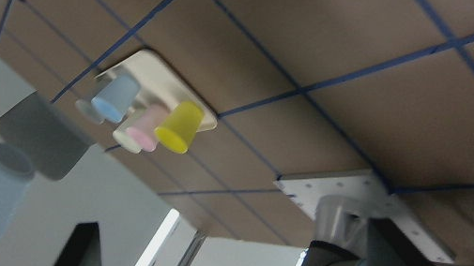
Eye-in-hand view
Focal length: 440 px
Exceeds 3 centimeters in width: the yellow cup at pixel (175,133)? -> yes
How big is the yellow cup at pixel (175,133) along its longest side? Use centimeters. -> I'd put the yellow cup at pixel (175,133) at 10.7 centimeters.
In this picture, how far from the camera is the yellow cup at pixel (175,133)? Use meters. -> Close to 0.842 meters.
